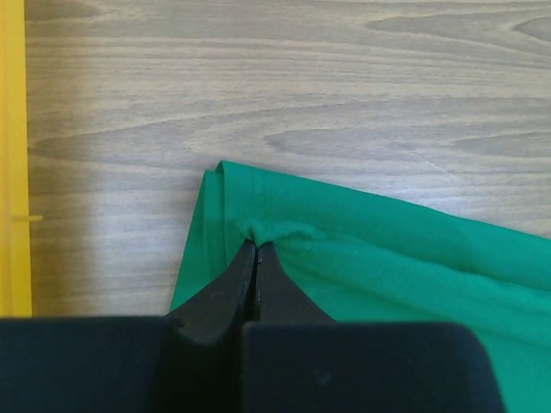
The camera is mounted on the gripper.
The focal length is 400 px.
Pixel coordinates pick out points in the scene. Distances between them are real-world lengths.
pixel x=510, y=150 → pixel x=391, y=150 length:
3 inches
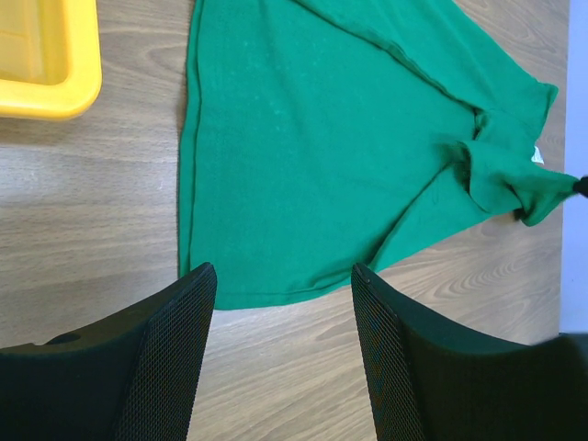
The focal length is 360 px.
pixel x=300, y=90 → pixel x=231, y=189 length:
4 inches
